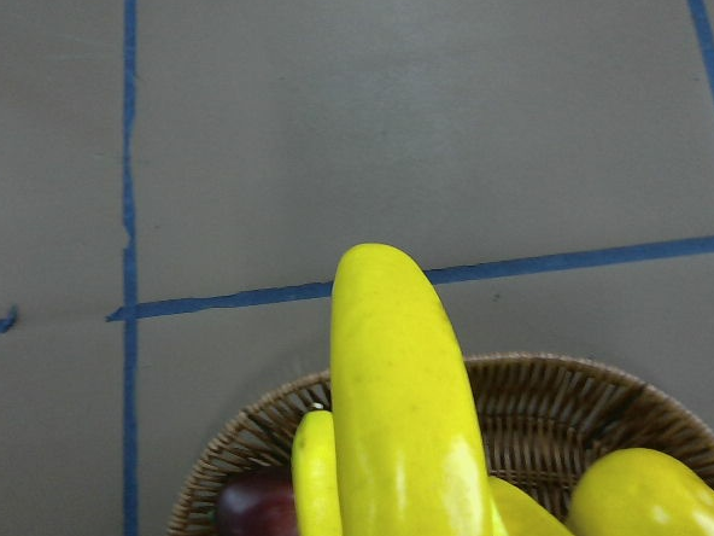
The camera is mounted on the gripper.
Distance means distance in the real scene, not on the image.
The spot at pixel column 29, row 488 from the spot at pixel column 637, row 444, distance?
~376 millimetres
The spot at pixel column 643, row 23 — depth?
~373 millimetres
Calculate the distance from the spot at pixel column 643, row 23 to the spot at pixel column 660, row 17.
~12 millimetres
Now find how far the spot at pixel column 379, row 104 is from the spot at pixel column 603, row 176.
~155 millimetres
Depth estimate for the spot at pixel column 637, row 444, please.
~303 millimetres
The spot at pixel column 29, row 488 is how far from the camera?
~363 millimetres
